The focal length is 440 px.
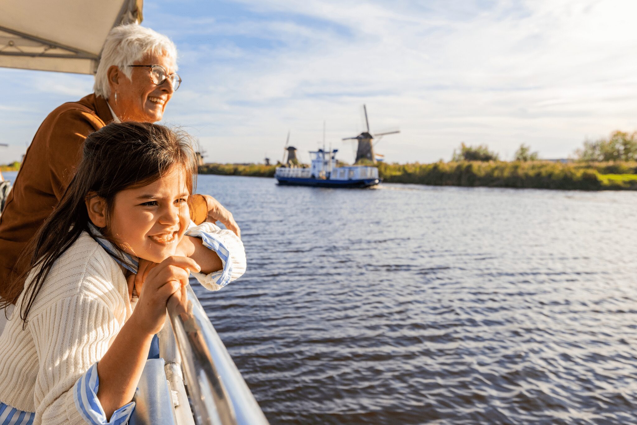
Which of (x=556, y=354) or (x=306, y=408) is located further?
(x=556, y=354)

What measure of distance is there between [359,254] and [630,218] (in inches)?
582

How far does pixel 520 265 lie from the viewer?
31.8ft

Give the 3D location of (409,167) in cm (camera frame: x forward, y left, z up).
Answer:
(4653, -960, 479)

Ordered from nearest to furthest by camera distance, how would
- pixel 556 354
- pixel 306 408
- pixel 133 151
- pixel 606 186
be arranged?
pixel 133 151 → pixel 306 408 → pixel 556 354 → pixel 606 186

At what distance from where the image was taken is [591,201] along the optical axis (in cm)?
2605

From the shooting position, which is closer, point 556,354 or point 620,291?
point 556,354

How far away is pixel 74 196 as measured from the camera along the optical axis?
826mm

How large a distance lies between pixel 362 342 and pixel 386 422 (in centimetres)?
148

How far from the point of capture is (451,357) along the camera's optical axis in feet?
16.4

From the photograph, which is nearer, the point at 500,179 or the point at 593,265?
the point at 593,265

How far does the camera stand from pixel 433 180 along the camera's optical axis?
4281 cm

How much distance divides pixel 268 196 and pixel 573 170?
25685 mm

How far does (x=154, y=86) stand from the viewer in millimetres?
1490

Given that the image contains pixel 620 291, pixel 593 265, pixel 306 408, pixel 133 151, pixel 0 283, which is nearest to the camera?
pixel 133 151

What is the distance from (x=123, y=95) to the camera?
1.49 m

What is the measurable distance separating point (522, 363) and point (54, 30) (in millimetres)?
5548

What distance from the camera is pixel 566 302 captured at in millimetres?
7199

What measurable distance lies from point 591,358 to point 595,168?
135 feet

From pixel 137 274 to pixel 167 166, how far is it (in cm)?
22

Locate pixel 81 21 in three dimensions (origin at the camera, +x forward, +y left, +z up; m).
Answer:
(3.08, 1.66, 1.34)

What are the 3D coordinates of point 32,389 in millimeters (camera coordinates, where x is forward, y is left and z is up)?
(803, 523, -323)

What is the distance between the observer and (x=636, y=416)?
4117 millimetres
